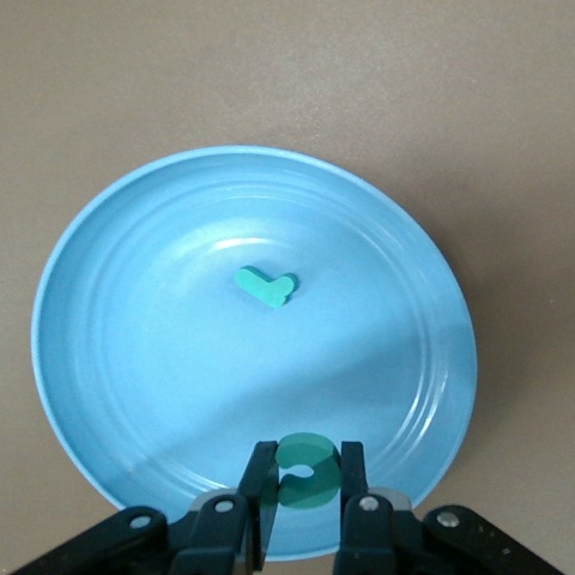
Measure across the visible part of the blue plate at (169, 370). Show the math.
Physical size ≈ 18.9 cm
Opposite edges: (33, 344), (467, 314)
Size in the image = √((467 - 33)² + (344 - 314)²) = 435 px
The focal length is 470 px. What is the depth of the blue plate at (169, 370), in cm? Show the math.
Distance = focal length · physical size / size in the image = 470 · 18.9 / 435 = 20.4 cm
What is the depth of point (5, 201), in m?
0.22
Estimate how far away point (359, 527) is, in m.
0.11
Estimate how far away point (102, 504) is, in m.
0.26
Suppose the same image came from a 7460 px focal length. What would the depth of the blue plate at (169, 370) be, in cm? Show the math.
Distance = focal length · physical size / size in the image = 7460 · 18.9 / 435 = 324.1 cm
